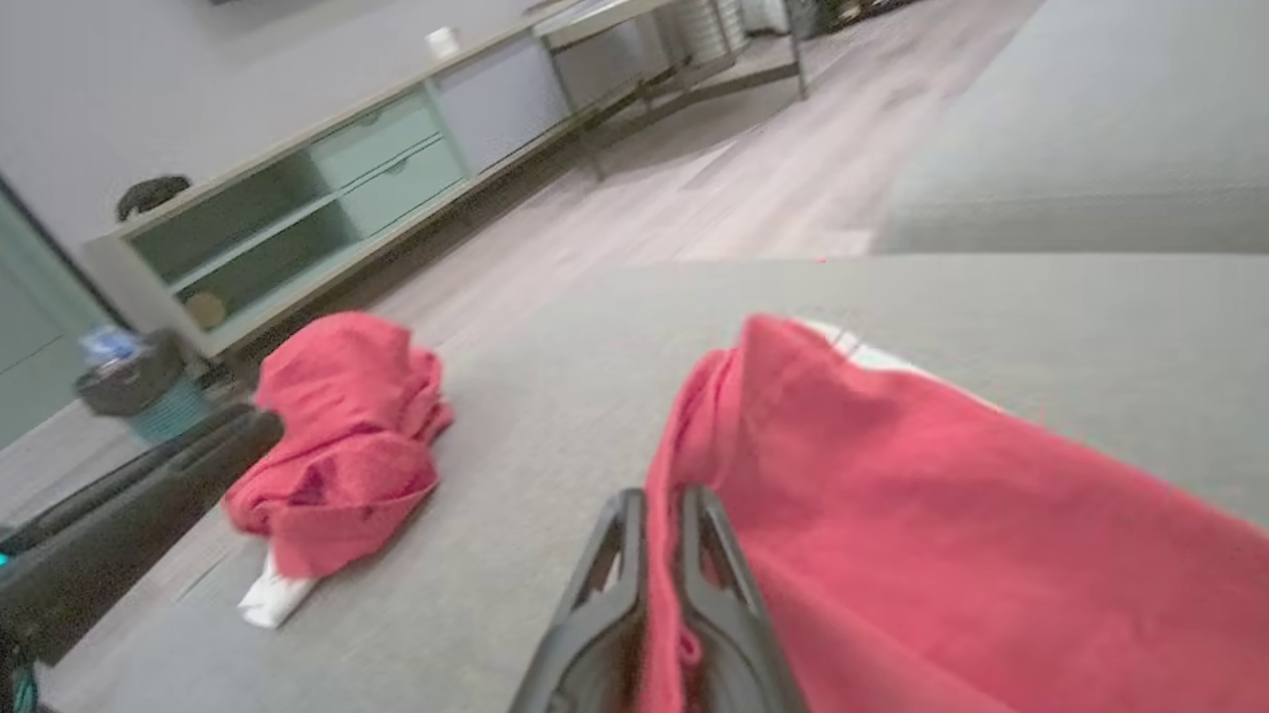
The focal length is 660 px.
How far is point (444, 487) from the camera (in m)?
0.375
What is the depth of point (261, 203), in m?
1.940
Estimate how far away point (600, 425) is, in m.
0.356
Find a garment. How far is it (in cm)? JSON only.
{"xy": [328, 493], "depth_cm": 35.2}
